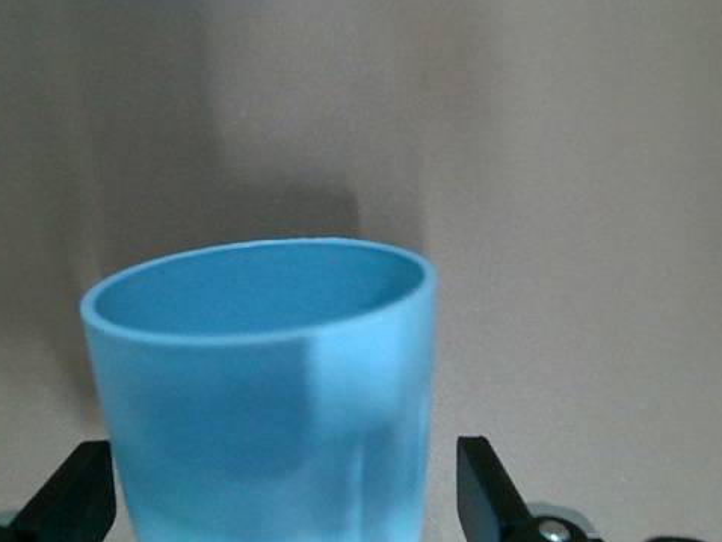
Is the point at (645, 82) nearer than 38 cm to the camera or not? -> Yes
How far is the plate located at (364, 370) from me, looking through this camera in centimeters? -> I can't spot any plate.
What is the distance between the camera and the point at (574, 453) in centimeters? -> Depth: 20.1 cm.
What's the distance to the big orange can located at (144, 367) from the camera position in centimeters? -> I can't see the big orange can here.
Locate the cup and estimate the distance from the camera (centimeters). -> (263, 406), 11.5 cm
